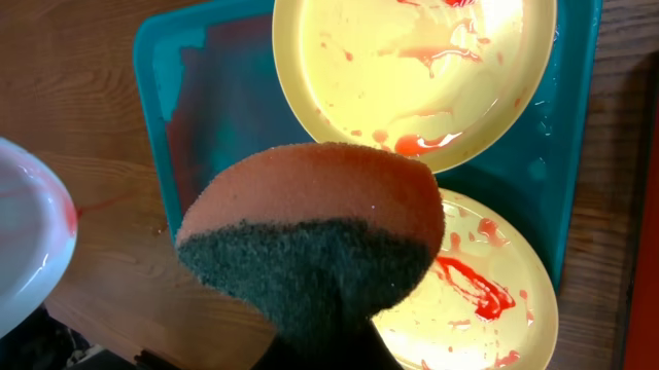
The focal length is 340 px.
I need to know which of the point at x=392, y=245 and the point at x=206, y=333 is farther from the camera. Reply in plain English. Checking the point at x=392, y=245 against the point at x=206, y=333, the farther from the camera turns out to be the point at x=206, y=333.
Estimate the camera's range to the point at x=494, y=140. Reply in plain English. In camera coordinates, the point at x=494, y=140 has a depth of 221 mm.
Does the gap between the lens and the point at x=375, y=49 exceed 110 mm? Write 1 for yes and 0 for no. 1
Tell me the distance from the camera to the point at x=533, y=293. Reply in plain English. The depth of the point at x=533, y=293 is 236 mm.
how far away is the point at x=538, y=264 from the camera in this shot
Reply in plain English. In this image, the depth of the point at x=538, y=264 is roughly 226 mm.
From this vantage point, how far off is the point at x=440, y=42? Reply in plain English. The distance from the camera to the point at x=440, y=42 is 221 mm.
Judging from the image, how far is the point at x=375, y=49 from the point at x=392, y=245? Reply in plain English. The point at x=392, y=245 lies at a distance from the point at x=375, y=49 of about 205 mm.
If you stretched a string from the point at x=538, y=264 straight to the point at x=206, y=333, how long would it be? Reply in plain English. The actual distance between the point at x=538, y=264 and the point at x=206, y=333 is close to 445 mm.
